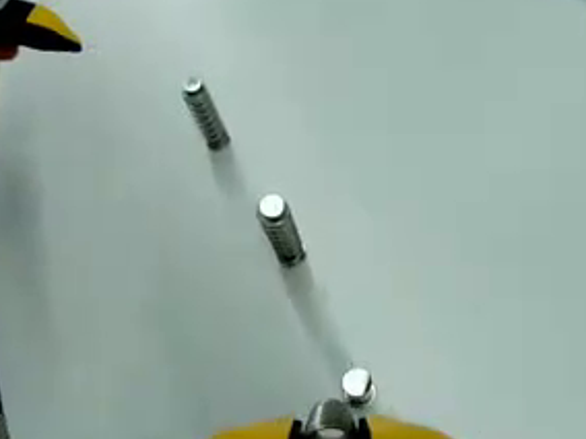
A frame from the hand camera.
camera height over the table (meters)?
0.23
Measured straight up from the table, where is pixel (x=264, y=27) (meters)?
0.00
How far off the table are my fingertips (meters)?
0.09
